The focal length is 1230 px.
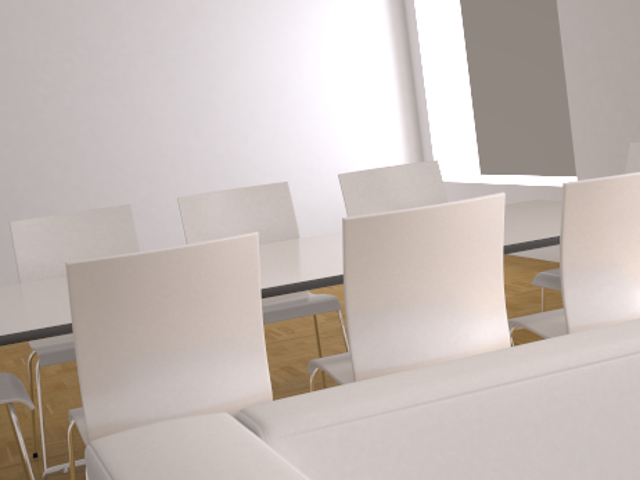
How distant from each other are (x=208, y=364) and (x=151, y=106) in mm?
6514

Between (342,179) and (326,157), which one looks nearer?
(342,179)

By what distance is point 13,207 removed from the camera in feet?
30.3

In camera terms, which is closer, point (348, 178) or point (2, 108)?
point (348, 178)

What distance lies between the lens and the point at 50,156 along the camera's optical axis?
9.28 metres

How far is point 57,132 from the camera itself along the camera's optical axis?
9.29 meters

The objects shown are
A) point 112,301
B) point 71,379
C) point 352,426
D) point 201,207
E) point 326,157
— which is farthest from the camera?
point 326,157

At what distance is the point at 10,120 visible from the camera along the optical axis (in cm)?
918

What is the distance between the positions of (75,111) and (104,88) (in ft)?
0.91

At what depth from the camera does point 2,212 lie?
30.2 feet

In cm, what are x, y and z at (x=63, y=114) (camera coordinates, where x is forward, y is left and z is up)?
(929, 189, 93)

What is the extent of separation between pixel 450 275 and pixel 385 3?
22.8ft

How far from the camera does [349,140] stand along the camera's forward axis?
9973 millimetres

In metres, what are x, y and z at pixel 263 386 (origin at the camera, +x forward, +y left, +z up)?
(3.25, 0.14, -0.38)

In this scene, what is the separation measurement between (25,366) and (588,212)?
14.4ft

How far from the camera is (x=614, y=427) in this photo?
1.58 m

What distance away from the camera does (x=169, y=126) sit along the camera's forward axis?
953 centimetres

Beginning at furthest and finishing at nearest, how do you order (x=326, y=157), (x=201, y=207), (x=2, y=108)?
(x=326, y=157)
(x=2, y=108)
(x=201, y=207)

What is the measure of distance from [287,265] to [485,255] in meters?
0.87

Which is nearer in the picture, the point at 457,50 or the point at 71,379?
the point at 71,379

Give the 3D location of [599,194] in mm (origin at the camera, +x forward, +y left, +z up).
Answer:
(3424, -790, 127)

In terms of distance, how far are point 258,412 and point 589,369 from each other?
17.0 inches

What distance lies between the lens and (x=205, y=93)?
31.5 feet
